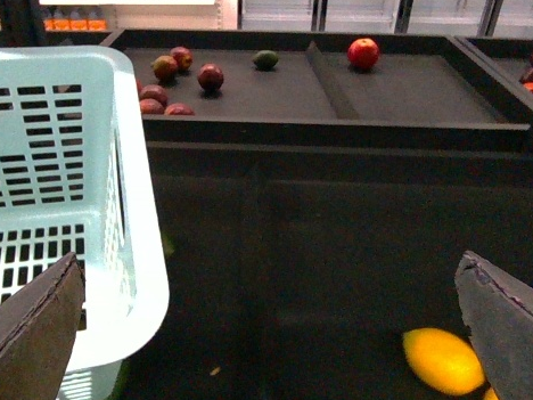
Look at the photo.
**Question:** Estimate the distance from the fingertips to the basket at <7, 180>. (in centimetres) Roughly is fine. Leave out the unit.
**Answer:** 42

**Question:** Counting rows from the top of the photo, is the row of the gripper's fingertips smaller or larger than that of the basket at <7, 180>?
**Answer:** larger

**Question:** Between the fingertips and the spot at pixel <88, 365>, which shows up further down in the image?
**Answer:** the spot at pixel <88, 365>

